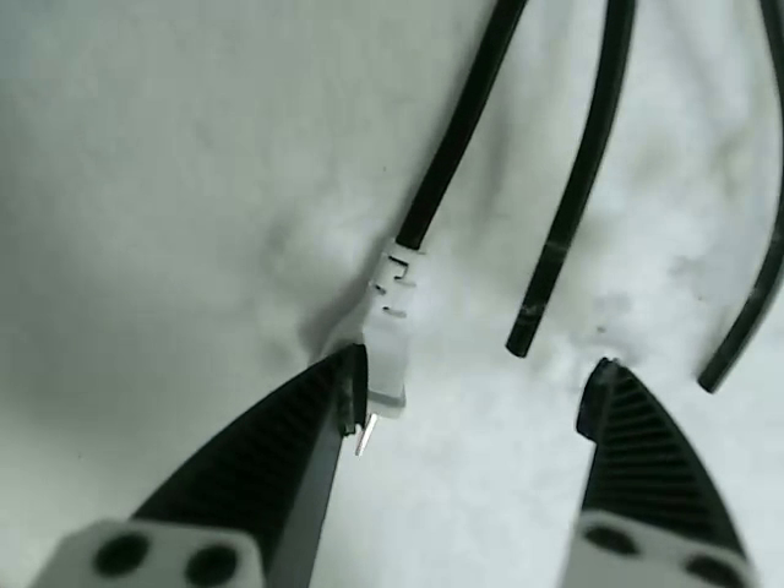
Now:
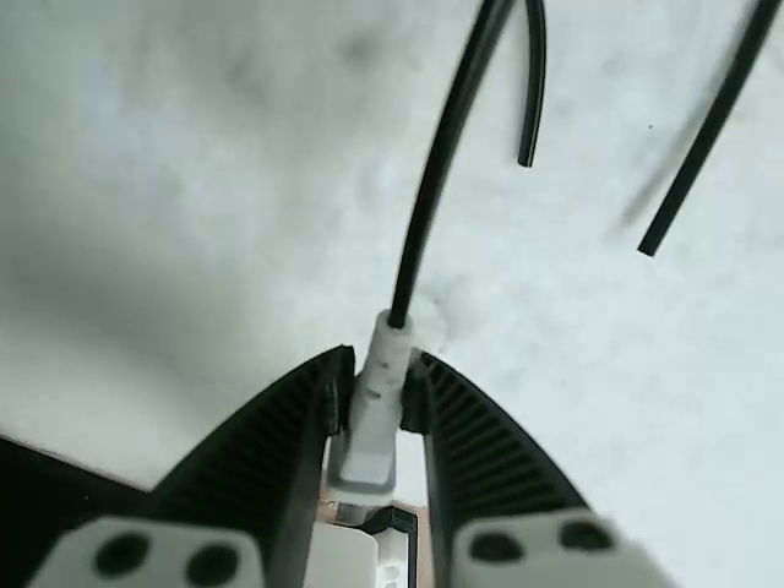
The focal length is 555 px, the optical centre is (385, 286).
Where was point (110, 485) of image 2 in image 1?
out of view
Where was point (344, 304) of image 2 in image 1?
[463, 491]
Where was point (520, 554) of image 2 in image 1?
on the gripper
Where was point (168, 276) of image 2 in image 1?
hidden
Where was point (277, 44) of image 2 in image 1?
[481, 218]
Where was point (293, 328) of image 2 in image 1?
[393, 509]
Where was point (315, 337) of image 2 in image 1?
[416, 521]
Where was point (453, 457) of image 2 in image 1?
on the gripper
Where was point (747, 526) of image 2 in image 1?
out of view
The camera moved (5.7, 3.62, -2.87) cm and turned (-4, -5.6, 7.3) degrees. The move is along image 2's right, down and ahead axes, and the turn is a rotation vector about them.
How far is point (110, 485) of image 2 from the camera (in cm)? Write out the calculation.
Same point in image 1: out of view, so can't triangulate
Estimated depth: about 23.4 cm
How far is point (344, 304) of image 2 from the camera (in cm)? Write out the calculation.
Same point in image 1: (463, 491)
Lens distortion: small
Without the rotation = (463, 491) rotated by (4, 5.6, -7.3) degrees = (540, 437)
Shift in x = 540 - 344 = 196 px
Pixels from centre = 540 - 385 = 155 px
Depth = (focal length * move right - pixels from centre * move ahead) / shift = (555 * 5.7 - 155 * (-2.87)) / 196 = (3163.5 - (-444.85)) / 196 = 3608.35 / 196 = 18.4 cm
